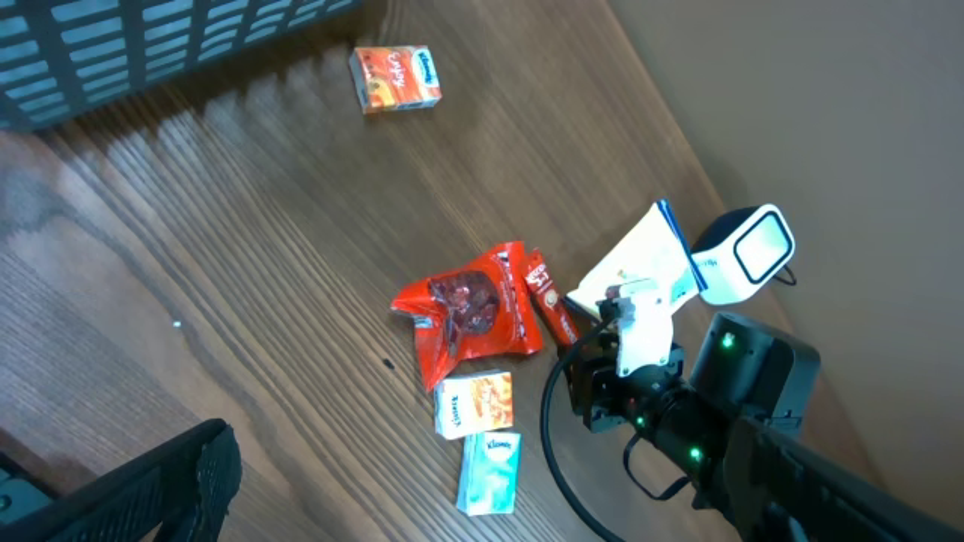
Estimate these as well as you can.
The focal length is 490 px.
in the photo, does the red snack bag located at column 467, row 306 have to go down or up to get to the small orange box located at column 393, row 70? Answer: up
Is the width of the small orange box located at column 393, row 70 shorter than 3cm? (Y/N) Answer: N
